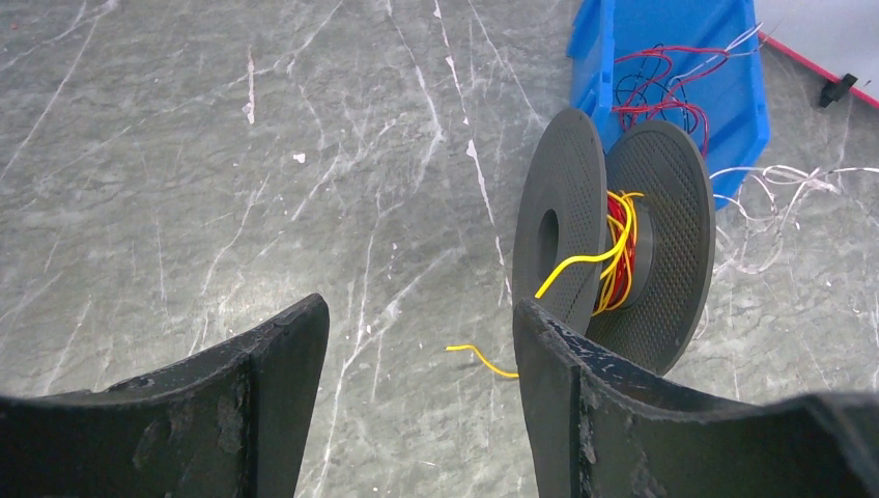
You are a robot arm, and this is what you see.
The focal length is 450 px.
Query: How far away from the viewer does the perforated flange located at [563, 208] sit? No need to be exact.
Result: About 30 cm
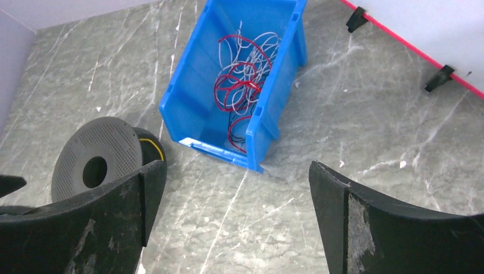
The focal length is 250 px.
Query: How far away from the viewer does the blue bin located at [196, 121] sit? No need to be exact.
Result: About 42 cm
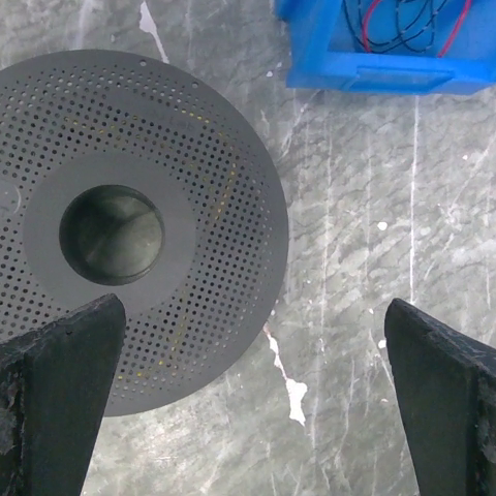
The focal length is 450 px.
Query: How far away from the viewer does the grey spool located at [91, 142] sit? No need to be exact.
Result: About 24 cm
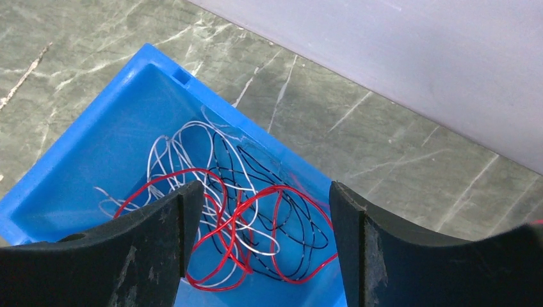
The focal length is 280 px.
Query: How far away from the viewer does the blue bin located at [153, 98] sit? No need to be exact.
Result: About 21 cm
